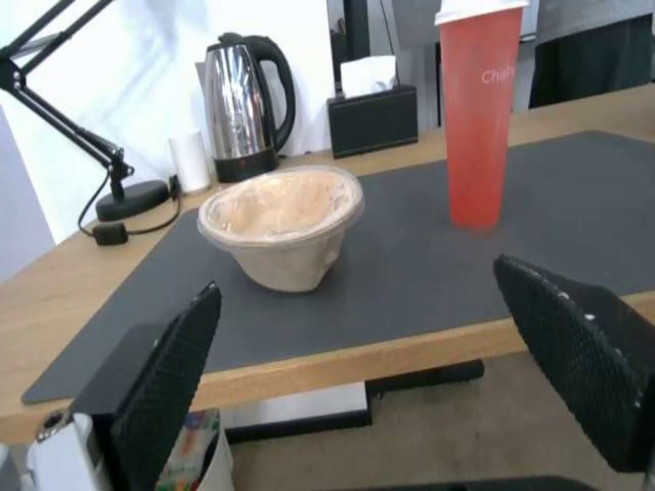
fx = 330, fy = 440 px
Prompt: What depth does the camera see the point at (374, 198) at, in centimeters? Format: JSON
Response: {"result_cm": 53.0}

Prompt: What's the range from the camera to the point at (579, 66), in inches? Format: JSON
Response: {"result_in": 43.5}

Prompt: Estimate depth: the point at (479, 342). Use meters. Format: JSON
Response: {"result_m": 0.262}

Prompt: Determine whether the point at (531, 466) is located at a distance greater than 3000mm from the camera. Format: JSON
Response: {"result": false}

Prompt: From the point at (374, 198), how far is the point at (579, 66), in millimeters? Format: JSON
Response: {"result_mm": 1031}

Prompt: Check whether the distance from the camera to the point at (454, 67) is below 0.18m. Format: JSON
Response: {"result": false}

